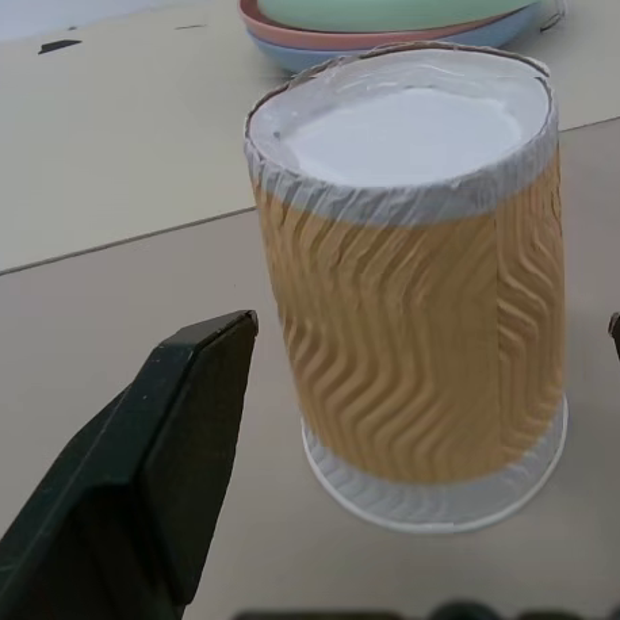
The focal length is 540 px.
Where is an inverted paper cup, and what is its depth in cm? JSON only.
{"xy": [408, 289], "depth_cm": 9.0}
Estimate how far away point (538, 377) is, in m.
0.11
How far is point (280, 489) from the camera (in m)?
0.13
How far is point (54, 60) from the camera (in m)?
0.44
